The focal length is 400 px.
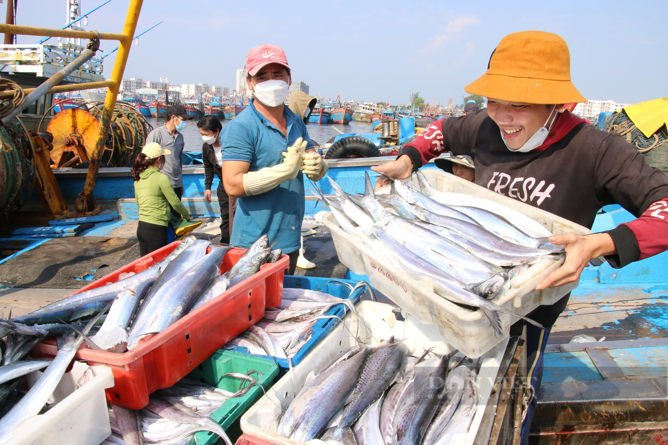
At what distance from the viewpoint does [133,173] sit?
5086 mm

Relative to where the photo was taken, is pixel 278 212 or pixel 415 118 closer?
pixel 278 212

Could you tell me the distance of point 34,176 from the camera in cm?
733

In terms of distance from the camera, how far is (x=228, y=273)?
2.39 metres

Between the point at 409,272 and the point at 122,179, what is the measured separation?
8670mm

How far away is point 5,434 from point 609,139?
2686mm

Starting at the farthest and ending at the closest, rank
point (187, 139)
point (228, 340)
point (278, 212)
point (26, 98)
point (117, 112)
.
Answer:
point (187, 139) > point (117, 112) > point (26, 98) > point (278, 212) > point (228, 340)

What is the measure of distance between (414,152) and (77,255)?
5.78m

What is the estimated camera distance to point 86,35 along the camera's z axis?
5.04m

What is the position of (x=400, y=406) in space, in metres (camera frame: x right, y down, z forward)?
(0.31, 0.86, 1.86)

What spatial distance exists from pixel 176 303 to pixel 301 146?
1.47 meters

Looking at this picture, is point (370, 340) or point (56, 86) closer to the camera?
point (370, 340)

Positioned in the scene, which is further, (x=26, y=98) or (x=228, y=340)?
(x=26, y=98)

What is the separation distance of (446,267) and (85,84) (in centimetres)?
589

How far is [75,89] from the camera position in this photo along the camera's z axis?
5.54m

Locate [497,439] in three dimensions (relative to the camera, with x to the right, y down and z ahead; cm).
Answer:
(66, 87, 160)

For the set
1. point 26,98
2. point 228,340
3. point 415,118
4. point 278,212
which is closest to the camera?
point 228,340

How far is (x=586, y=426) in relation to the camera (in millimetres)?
2578

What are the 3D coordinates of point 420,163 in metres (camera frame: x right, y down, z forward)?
(0.56, -0.39, 2.59)

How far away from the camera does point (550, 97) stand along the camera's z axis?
174cm

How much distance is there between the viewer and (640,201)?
1.69m

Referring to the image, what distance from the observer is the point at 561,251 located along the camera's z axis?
158 centimetres

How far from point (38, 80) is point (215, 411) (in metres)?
12.7
